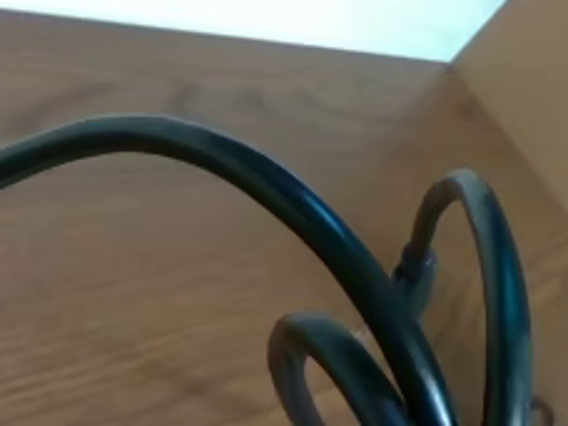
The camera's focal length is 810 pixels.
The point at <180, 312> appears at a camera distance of 19.8 inches.
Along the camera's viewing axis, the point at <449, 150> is 35.7 inches out.
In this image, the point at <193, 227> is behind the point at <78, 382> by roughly 5.1 inches.
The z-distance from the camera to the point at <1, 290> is 17.5 inches.
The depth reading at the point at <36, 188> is 19.9 inches.
